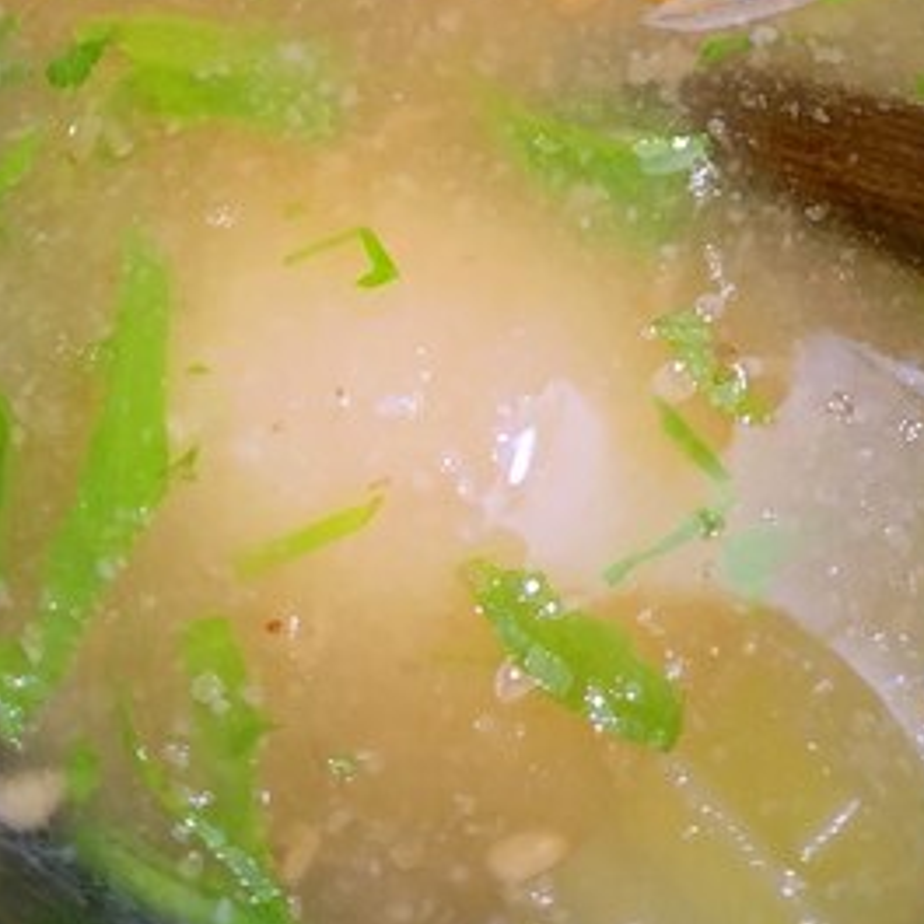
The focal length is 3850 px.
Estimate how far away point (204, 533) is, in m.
0.169
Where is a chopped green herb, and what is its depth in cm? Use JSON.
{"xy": [96, 502], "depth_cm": 16.9}
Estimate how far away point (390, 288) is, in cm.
17.1
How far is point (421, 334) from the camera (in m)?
0.170
